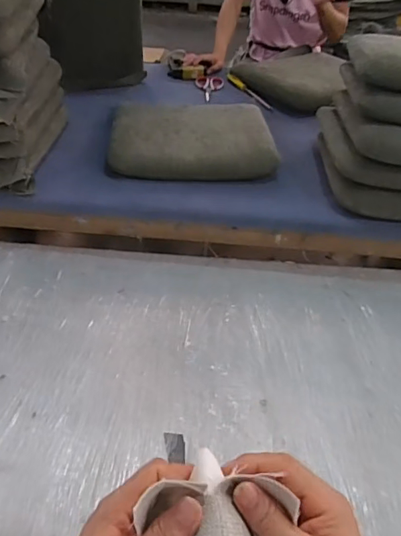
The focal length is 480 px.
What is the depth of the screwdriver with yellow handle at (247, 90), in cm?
164.8
